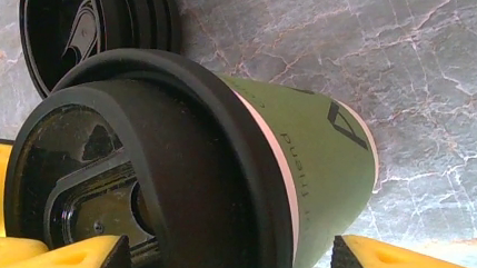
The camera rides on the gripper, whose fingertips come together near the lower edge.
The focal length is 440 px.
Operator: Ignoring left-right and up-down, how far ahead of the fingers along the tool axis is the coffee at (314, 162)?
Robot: Roughly 3.0 cm ahead of the tips.
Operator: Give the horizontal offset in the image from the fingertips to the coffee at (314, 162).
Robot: Probably 2.3 cm right.
